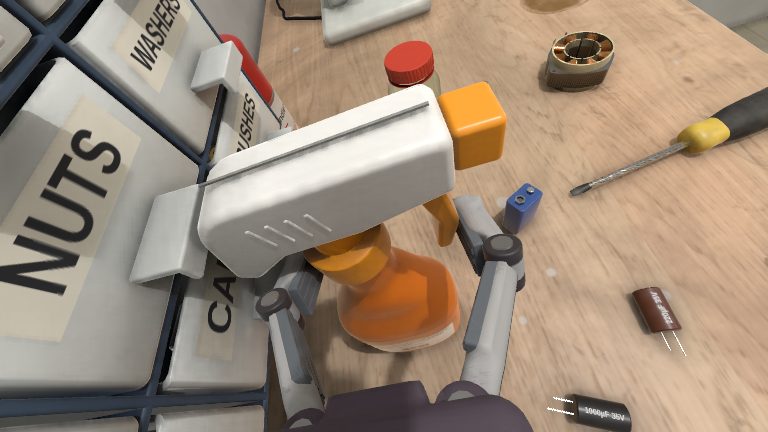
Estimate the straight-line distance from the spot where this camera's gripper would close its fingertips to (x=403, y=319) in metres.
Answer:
0.065

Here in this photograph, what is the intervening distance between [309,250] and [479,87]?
0.079 m

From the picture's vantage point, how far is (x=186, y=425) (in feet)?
0.293

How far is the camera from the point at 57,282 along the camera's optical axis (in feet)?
0.222

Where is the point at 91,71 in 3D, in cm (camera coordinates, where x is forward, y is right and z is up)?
(9.0, -8.8, 4.4)

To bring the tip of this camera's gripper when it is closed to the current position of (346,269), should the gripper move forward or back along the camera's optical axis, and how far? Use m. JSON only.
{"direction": "back", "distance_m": 0.022}

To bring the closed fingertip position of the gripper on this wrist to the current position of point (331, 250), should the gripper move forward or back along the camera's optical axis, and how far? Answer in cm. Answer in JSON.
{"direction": "back", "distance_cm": 2.4}

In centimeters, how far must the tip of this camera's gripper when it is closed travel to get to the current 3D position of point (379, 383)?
17.5

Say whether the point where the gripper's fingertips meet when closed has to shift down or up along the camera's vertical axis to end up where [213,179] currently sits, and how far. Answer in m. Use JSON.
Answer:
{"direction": "up", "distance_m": 0.022}

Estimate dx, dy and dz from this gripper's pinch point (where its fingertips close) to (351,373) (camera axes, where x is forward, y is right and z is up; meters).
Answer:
(0.129, -0.029, -0.124)

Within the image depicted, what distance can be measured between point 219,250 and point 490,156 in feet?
0.274

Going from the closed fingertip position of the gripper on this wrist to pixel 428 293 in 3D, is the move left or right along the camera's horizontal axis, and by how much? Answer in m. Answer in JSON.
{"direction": "right", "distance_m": 0.024}

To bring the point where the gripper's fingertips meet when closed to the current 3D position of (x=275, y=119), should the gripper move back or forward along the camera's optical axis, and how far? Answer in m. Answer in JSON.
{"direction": "forward", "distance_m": 0.082}

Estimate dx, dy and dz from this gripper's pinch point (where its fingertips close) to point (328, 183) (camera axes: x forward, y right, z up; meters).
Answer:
(-0.056, -0.014, 0.020)

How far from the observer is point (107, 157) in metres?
0.086

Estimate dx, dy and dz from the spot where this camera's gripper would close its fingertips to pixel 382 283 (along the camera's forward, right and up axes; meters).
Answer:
(0.010, -0.002, -0.019)

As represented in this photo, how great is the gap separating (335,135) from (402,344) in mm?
175

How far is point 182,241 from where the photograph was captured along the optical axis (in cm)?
8.5

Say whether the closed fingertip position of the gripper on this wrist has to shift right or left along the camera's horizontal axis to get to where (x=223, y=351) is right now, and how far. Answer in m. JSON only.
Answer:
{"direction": "left", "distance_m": 0.060}

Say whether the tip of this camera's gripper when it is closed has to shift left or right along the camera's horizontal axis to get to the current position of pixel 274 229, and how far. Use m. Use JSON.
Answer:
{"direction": "left", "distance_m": 0.032}
